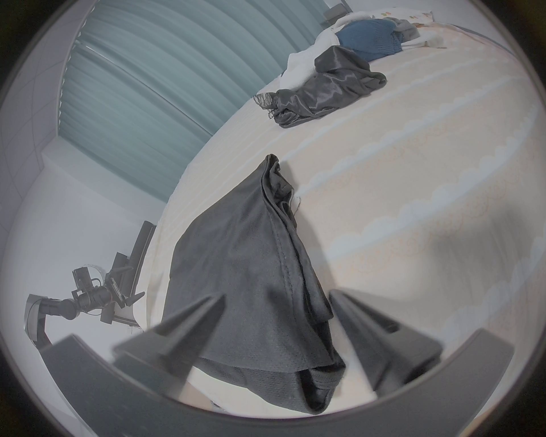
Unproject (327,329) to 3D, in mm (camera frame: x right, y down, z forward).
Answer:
(38, 76, 84)

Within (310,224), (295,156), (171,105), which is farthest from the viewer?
(171,105)

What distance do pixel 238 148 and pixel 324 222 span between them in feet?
1.179

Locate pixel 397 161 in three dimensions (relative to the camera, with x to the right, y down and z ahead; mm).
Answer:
(107, -49, 97)

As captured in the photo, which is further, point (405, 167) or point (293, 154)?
point (293, 154)

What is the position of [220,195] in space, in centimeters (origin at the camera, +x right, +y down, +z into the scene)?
(-11.3, -5.2, 30.7)

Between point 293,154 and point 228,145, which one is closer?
point 293,154

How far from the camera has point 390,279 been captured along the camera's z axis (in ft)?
0.236

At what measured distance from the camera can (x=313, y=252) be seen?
118 mm

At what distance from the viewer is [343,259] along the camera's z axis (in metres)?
0.099

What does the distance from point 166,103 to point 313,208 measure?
1851 millimetres

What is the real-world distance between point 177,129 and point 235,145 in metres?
1.490

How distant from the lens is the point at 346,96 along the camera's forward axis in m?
0.157

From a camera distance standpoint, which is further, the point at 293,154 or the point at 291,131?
the point at 291,131

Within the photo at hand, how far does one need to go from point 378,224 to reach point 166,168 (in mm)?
2336

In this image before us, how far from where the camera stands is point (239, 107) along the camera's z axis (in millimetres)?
1225

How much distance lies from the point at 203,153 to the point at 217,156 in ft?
1.683

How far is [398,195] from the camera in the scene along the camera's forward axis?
0.089 m

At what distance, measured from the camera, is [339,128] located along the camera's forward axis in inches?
6.31

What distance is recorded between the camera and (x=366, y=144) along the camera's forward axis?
4.92 inches

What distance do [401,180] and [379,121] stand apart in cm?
8.8

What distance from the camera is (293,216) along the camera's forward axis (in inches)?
5.82

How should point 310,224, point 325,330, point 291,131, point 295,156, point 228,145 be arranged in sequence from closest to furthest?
point 325,330 → point 310,224 → point 295,156 → point 291,131 → point 228,145
